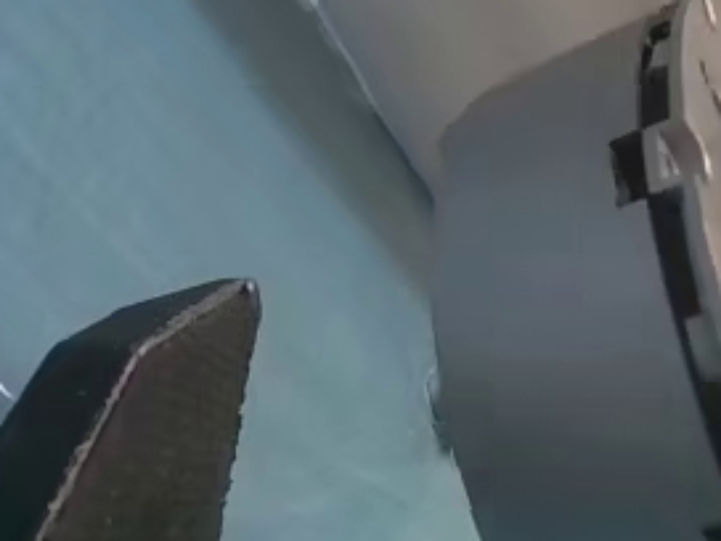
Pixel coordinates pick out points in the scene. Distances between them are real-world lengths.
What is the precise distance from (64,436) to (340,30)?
0.624 meters

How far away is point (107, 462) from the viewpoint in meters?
0.074

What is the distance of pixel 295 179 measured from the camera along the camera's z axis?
47.0cm

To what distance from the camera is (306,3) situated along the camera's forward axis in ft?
2.173

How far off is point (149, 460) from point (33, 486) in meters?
0.013

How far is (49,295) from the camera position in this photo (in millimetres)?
234

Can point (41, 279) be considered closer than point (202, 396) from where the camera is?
No

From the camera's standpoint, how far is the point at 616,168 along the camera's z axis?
0.094m

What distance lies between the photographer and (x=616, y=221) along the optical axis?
91mm

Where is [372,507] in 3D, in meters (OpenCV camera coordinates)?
(0.005, 0.079, 0.354)

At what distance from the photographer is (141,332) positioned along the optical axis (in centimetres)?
8.5

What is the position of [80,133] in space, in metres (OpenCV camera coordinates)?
(-0.074, -0.037, 0.290)

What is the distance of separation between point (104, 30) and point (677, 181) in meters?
0.286

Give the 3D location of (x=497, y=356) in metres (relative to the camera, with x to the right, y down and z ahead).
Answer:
(0.012, 0.008, 0.095)

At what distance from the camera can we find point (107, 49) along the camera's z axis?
34.0 cm

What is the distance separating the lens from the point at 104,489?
0.243 ft

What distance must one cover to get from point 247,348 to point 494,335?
0.96 inches

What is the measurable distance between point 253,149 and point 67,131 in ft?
0.497

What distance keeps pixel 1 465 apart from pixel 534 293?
4.5 centimetres
